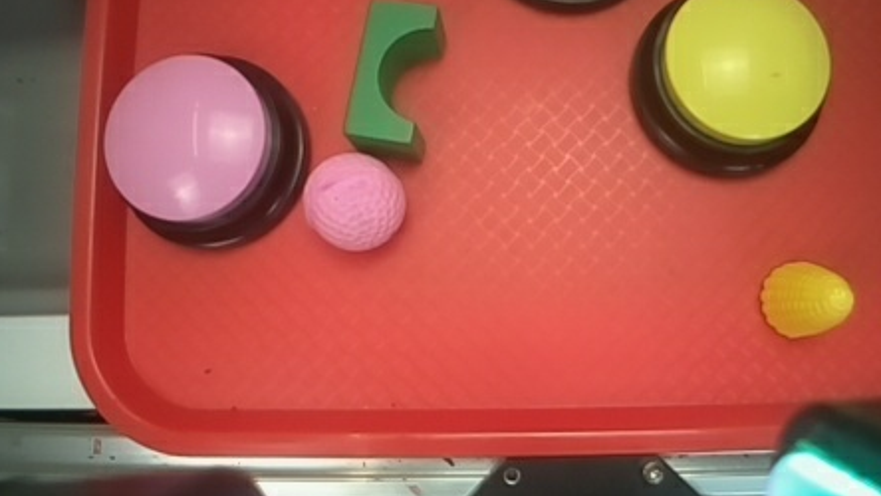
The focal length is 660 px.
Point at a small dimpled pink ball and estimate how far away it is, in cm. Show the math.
Position in the image: (356, 205)
Endpoints: (317, 166), (390, 239)
Size in the image = sqrt((390 - 317)^2 + (239 - 166)^2) = 103 px
True size: about 4.1 cm
Depth = focal length * true size / size in the image = 660 * 4.1 / 103 = 26.3 cm
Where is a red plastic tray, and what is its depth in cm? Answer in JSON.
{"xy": [526, 387], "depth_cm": 28.7}
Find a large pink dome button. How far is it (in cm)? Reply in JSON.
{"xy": [193, 141], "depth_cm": 26.1}
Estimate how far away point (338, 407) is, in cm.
28.6
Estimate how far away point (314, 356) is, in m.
0.287
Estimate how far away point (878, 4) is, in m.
0.308
